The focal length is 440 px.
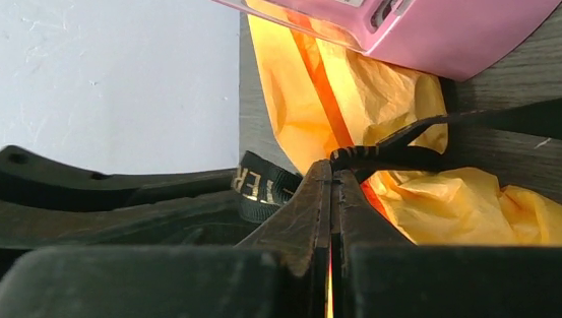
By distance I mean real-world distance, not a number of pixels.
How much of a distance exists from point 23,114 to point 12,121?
0.045ft

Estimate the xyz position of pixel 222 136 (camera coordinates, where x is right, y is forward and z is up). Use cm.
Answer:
(-8.2, 64.9, 3.3)

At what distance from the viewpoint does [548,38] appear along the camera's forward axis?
176 millimetres

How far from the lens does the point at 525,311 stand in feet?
0.100

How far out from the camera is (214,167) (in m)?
0.651

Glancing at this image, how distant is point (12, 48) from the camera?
53.7 cm

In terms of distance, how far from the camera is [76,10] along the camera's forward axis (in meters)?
0.556

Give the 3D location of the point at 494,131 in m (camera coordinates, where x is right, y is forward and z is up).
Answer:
(0.106, 0.206, 0.013)

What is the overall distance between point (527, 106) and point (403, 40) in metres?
0.063

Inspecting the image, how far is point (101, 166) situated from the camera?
59.2 centimetres

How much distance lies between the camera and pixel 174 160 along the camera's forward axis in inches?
24.70

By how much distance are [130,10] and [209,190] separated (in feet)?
1.529

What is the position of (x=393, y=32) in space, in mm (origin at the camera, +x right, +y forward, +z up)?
(47, 177, 53)

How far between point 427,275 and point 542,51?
189 mm

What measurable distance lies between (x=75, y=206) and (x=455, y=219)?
0.516 feet

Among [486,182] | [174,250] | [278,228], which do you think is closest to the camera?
[174,250]

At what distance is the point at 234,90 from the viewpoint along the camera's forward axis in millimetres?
648

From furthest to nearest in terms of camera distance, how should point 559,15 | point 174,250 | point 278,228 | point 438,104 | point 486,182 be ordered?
point 438,104
point 486,182
point 559,15
point 278,228
point 174,250

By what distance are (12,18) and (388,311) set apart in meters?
0.614

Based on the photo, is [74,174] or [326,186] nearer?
[326,186]

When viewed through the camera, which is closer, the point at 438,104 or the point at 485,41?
the point at 485,41

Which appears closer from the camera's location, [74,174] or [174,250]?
[174,250]

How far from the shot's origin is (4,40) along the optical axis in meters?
0.533
